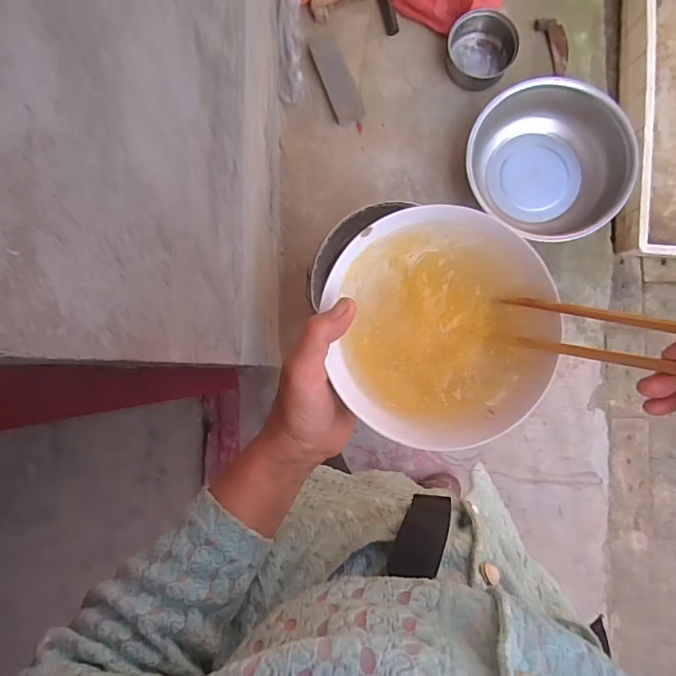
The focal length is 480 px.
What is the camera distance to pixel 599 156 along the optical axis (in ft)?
3.853

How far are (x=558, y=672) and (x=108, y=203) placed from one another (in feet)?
1.411

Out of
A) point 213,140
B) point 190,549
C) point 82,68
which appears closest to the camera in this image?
point 190,549

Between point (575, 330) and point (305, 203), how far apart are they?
0.758 metres

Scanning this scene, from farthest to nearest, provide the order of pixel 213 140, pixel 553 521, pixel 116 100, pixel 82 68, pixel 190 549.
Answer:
pixel 553 521 → pixel 213 140 → pixel 116 100 → pixel 82 68 → pixel 190 549

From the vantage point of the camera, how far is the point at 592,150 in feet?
3.868

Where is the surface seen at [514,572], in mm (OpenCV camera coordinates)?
(127, 169, 343)

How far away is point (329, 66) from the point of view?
1.200 metres

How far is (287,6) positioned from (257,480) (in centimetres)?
128.0

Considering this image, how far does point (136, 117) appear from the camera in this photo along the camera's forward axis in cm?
43.3

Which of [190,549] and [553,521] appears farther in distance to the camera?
[553,521]

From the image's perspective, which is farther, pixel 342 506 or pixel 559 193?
pixel 559 193

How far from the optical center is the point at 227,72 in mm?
742

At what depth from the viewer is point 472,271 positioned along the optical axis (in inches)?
12.67

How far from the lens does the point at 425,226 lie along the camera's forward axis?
316 millimetres

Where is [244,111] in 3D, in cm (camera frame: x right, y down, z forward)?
(-16.7, -40.4, 84.9)

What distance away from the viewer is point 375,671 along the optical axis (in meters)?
0.195

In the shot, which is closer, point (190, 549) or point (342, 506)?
point (190, 549)

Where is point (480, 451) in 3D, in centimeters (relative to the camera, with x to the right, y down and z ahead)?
(35.0, 27.8, 116.9)

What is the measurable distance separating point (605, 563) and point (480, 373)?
1.178m

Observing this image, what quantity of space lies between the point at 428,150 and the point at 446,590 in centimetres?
116.3

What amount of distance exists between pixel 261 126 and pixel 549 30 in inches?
32.32

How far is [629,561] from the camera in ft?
3.888
